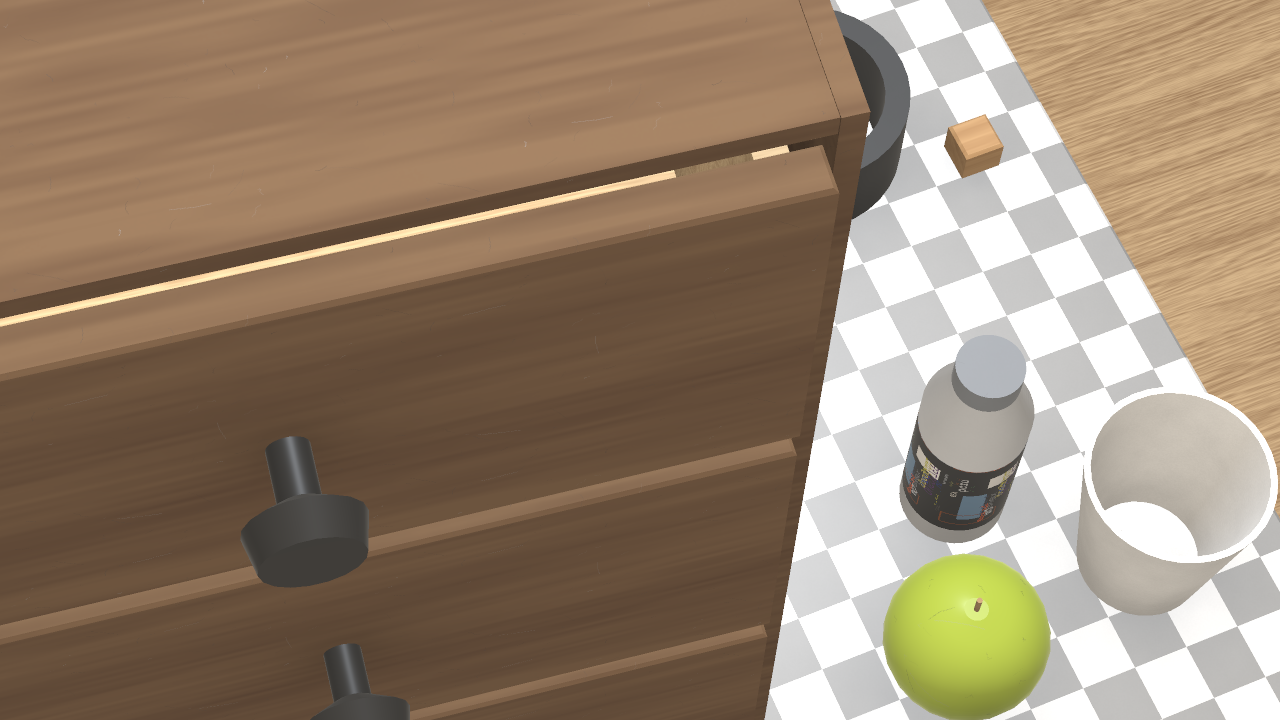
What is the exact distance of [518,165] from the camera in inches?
19.51

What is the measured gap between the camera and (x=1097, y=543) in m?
1.084

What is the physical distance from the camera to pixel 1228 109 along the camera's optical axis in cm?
228.2

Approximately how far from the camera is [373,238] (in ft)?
2.064

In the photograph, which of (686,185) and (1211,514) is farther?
(1211,514)

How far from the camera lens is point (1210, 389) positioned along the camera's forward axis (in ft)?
7.051

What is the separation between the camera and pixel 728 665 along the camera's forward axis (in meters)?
0.742

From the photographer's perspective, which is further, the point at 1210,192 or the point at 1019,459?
the point at 1210,192

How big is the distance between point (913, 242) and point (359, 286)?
0.757 meters

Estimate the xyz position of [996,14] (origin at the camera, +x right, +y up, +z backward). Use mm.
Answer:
(335, 324, -2327)

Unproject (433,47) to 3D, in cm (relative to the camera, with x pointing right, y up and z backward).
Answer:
(-4.2, 6.4, -50.8)

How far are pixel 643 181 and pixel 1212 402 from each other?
51.3 cm

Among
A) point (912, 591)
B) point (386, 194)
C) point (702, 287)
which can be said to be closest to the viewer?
point (386, 194)

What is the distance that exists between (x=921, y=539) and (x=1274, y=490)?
169mm

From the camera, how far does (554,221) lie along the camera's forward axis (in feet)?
1.637

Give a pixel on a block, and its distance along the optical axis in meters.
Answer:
[973,146], 1.224 meters

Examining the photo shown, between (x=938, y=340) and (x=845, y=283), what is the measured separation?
0.054m

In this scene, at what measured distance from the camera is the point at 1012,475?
3.623ft
